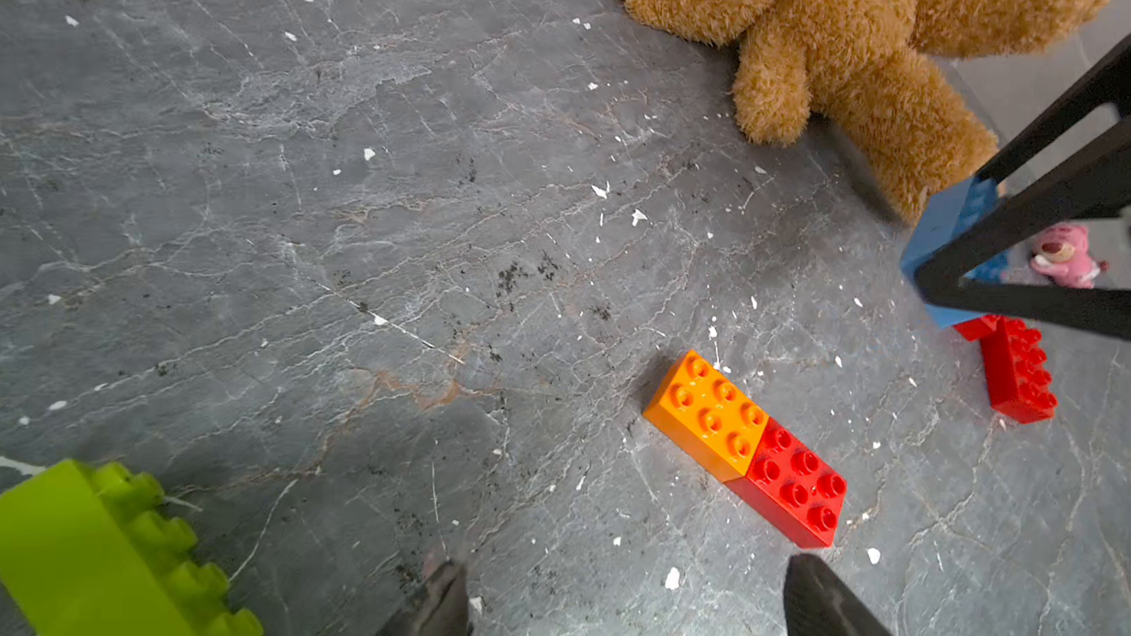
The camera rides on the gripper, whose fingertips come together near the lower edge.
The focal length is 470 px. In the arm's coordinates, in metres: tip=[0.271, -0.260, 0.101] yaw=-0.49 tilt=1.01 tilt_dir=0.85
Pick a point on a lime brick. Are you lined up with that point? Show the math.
Lime brick: pixel (112, 594)
Spot straight below the gripper: (544, 596)
Gap right in the picture ≈ -0.110 m
Gap up in the picture ≈ 0.000 m
Picture right, in the arm's axes = (cos(yaw), sin(yaw)) = (cos(-0.49), sin(-0.49)) = (0.882, -0.471)
Picture up, in the arm's axes = (-sin(yaw), cos(yaw)) = (0.471, 0.882)
Move = gap right · picture right + gap up · picture up = -0.110 · (0.882, -0.471) + 0.000 · (0.471, 0.882) = (-0.097, 0.052) m
New position = tip + move = (0.271, -0.260) + (-0.097, 0.052) = (0.174, -0.208) m
Distance to move = √((-0.097)² + 0.052²) = 0.110 m
Lined up (within 0.02 m)? 0.110 ≥ 0.02, so no
